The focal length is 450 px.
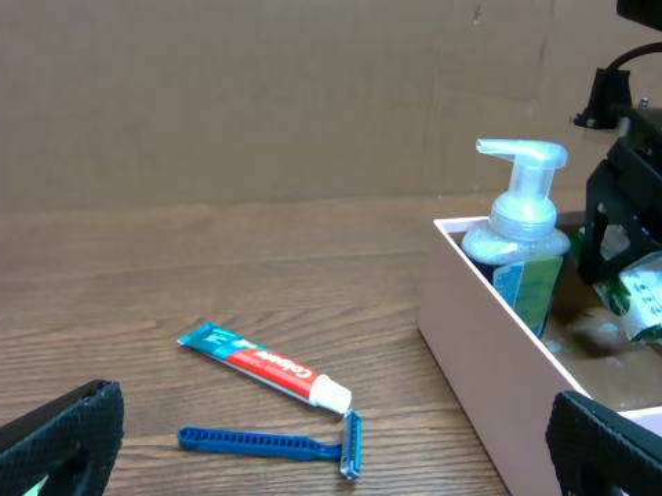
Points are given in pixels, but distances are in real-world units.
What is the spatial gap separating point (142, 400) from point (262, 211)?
1.048ft

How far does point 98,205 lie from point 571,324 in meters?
0.565

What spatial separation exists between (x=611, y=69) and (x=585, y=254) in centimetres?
13.1

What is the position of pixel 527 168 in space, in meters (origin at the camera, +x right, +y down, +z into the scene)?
(0.125, -0.051, 0.284)

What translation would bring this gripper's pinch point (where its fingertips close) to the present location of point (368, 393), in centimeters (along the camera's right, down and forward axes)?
(2.8, 7.1, 22.6)

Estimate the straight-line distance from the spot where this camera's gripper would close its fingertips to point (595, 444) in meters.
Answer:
0.050

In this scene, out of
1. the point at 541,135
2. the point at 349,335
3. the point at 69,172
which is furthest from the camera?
the point at 541,135

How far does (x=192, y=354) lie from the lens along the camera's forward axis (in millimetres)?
352

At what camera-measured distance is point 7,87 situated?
0.503 metres

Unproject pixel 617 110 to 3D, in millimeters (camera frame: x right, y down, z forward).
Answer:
(200, -96, 309)

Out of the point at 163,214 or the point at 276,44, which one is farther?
the point at 163,214

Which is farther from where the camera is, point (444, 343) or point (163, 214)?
point (163, 214)

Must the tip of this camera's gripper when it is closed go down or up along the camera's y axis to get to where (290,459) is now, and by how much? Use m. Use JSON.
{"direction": "down", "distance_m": 0.096}

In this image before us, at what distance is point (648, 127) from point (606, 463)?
28.2 cm

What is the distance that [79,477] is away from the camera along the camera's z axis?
8.3cm

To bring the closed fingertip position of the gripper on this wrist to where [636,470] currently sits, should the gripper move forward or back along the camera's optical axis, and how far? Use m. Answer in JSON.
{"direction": "back", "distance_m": 0.028}

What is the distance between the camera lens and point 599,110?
0.318 meters

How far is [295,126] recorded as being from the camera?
1.874 ft

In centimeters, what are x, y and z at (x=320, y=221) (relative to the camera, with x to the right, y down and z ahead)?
(-1.3, -3.4, 56.6)

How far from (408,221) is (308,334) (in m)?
0.251

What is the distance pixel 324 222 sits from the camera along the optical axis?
1.845 ft

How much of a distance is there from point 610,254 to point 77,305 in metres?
0.436

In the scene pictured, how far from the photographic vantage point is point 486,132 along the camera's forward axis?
61.4 cm

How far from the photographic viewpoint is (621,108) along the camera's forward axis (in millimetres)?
308

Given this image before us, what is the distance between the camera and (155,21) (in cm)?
49.2

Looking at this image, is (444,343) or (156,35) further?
(156,35)

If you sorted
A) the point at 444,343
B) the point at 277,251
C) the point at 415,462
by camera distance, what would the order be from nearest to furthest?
the point at 415,462, the point at 444,343, the point at 277,251
